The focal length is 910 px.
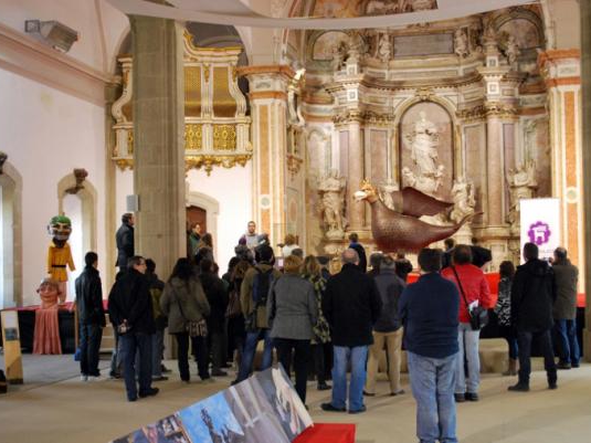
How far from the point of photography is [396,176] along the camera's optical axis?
22.9 metres

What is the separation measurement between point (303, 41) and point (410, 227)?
26.5 ft

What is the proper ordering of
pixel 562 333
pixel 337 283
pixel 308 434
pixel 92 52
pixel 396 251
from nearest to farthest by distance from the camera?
pixel 308 434
pixel 337 283
pixel 562 333
pixel 396 251
pixel 92 52

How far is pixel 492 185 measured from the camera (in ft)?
71.6

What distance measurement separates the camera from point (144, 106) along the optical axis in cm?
1277

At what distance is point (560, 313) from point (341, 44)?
42.6ft

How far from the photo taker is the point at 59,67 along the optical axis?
17896 mm

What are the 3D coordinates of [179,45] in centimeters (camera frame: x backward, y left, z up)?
(-1309, 166, 252)

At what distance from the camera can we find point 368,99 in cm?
2279

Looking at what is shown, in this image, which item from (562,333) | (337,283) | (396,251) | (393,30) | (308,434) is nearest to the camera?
(308,434)

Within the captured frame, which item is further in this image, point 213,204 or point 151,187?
point 213,204

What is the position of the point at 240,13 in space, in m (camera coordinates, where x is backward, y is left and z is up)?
(-12.62, 0.76, 2.87)

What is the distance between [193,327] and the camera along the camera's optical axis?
9955mm

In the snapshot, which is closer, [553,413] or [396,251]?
[553,413]

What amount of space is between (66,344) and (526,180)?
39.4ft

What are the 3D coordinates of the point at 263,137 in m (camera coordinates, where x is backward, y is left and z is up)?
(-19.91, 0.70, 1.83)

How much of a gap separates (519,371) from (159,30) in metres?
6.90

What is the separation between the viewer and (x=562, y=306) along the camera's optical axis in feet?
35.9

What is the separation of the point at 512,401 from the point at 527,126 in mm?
14206

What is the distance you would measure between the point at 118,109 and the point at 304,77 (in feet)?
15.4

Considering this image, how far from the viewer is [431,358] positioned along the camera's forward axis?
257 inches

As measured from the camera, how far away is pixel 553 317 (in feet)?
35.8
